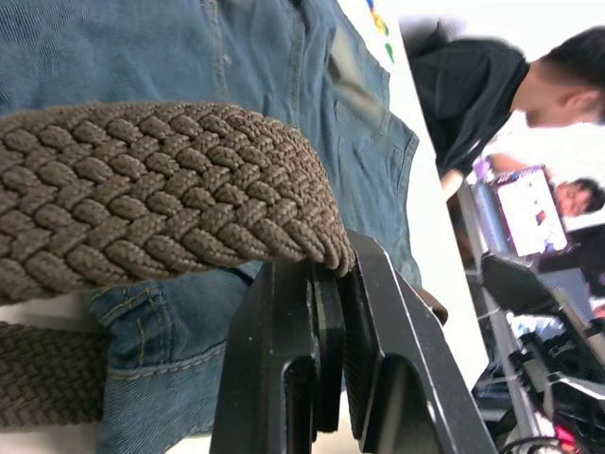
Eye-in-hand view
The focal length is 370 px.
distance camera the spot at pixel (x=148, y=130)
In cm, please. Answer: It's about 6.0 cm away.
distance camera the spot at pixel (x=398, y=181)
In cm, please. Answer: It's about 45.7 cm away.
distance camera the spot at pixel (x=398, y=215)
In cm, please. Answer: It's about 43.4 cm away.
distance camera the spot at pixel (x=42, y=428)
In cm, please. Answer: It's about 13.2 cm away.
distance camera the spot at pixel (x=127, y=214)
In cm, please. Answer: It's about 5.7 cm away.
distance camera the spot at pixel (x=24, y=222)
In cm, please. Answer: It's about 5.5 cm away.
